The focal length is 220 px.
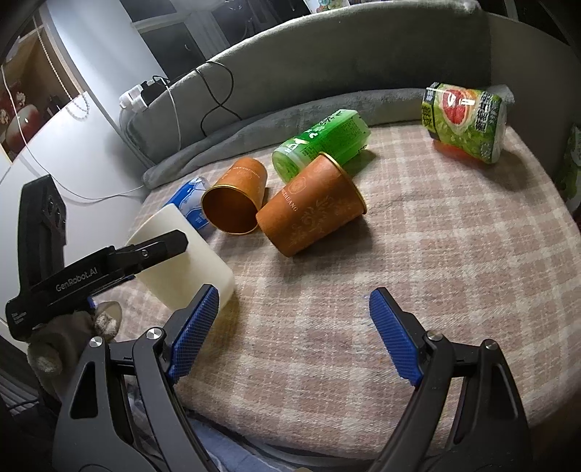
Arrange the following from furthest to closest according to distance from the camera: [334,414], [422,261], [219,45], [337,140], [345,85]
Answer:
[219,45]
[345,85]
[337,140]
[422,261]
[334,414]

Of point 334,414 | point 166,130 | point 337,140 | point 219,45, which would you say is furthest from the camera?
point 219,45

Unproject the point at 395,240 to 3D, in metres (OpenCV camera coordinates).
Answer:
(0.093, 0.010, 0.185)

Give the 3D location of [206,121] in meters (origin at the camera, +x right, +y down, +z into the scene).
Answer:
(-0.181, -0.229, 0.410)

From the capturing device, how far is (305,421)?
119 millimetres

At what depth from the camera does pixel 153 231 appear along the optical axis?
15.2cm

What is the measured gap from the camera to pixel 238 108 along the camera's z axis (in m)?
0.377

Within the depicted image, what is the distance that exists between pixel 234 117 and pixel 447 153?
37.7 centimetres

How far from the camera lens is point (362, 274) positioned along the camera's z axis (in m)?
0.178

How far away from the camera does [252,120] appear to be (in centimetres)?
38.1

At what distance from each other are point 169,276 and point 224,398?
0.386 feet

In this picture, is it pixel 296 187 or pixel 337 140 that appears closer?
pixel 296 187

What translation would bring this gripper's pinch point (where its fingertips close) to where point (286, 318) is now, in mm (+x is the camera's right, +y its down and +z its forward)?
(-6, 39, 51)

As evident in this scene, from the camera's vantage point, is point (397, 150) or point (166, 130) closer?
point (397, 150)

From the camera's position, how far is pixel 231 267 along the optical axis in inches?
9.50

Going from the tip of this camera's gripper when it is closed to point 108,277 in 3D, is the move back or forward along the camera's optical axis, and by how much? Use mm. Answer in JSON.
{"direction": "back", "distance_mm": 39}

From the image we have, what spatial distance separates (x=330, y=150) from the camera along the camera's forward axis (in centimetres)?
23.6

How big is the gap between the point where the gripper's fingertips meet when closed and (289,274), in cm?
7.8

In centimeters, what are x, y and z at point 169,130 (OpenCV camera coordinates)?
(-29.4, -23.6, 44.2)

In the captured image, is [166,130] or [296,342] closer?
[296,342]

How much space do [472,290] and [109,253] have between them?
24.6cm

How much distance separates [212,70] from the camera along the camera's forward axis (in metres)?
0.313

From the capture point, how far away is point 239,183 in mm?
230

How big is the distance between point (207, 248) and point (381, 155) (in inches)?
9.11

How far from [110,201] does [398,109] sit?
0.687m

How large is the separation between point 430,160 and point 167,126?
0.531 m

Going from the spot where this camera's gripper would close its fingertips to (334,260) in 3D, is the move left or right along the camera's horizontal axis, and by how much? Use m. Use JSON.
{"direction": "right", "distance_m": 0.037}
